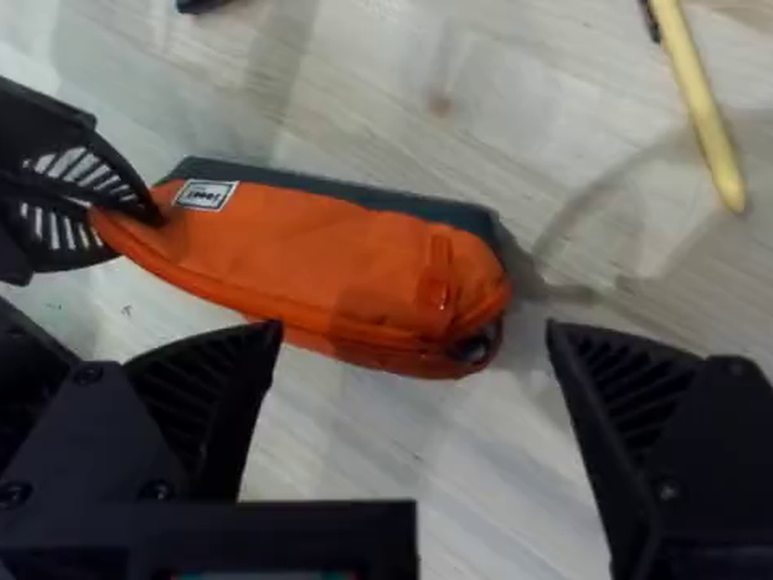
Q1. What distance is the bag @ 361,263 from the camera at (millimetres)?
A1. That's 264 mm.

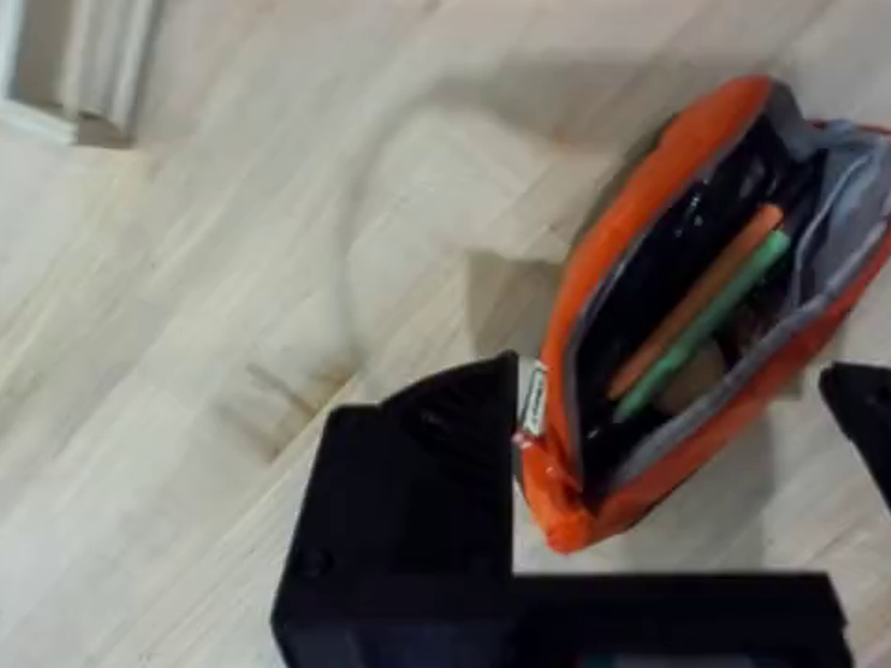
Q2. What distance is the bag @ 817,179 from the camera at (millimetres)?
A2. That's 298 mm.

